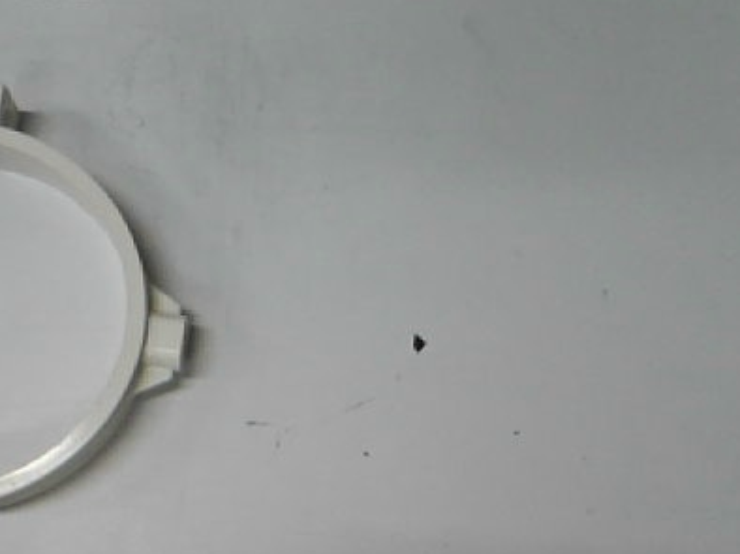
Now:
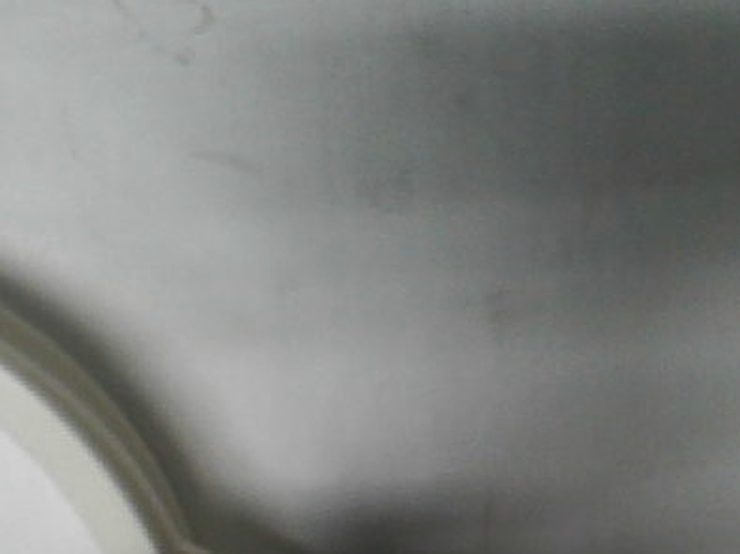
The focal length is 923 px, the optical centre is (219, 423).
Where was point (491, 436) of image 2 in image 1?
[232, 286]
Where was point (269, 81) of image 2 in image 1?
[160, 148]
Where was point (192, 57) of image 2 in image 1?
[133, 137]
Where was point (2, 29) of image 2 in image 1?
[64, 118]
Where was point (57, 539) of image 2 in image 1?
[44, 315]
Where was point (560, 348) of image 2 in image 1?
[261, 255]
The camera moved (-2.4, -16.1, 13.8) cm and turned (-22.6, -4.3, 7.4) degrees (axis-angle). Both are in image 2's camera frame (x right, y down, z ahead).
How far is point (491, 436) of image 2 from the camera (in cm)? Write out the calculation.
Match in image 1: (232, 286)
Lens distortion: small
With the camera's turn undone = (232, 286) rotated by (22.6, 4.3, -7.4) degrees = (263, -138)
Shift in y = -138 - 436 = -574 px
Pixels from centre = -138 - 423 = -561 px
Depth = (focal length * move down - pixels from centre * move ahead) / shift = (923 * (-16.1) - (-561) * 13.8) / (-574) = (-14860.3 - (-7741.8)) / (-574) = -7118.5 / (-574) = 12.4 cm
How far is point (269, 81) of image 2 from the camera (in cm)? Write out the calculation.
Match in image 1: (160, 148)
Lens distortion: small
With the camera's turn undone = (160, 148) rotated by (22.6, 4.3, -7.4) degrees = (154, -317)
Shift in y = -317 - 81 = -398 px
Pixels from centre = -317 - 423 = -740 px
Depth = (focal length * move down - pixels from centre * move ahead) / shift = (923 * (-16.1) - (-740) * 13.8) / (-398) = (-14860.3 - (-10212)) / (-398) = -4648.3 / (-398) = 11.7 cm
